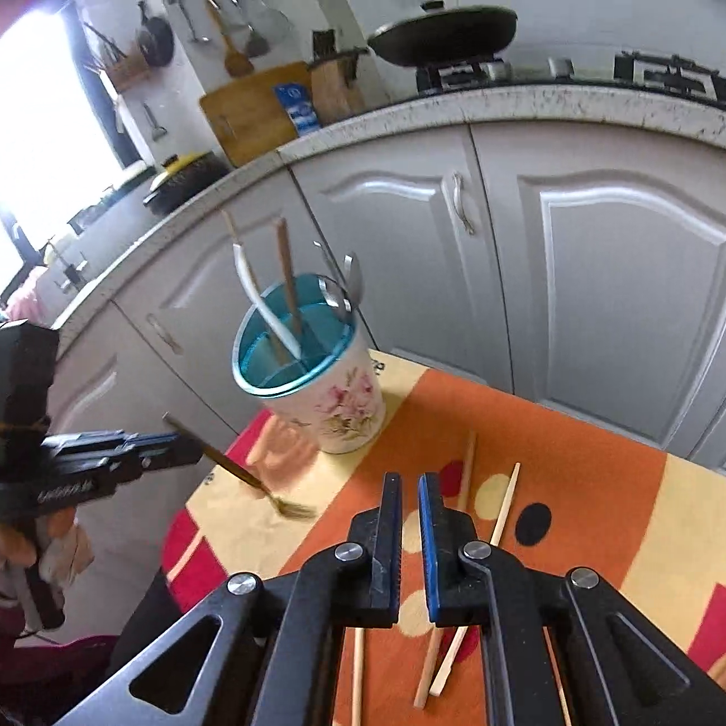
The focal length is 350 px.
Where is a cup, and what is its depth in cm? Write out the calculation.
Location: (329, 391)
Edge pixels: (273, 410), (360, 325)
Size in the image = √((360 - 273)² + (410 - 325)²) = 122 px
Real size ≈ 10.0 cm
Distance = focal length · real size / size in the image = 350 · 10.0 / 122 = 28.7 cm
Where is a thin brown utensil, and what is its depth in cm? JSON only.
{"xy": [289, 510], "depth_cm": 32.0}
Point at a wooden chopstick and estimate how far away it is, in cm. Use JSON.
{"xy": [444, 671], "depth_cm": 18.9}
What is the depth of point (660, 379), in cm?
46.8
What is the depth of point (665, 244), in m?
0.31
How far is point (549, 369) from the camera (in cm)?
65.2
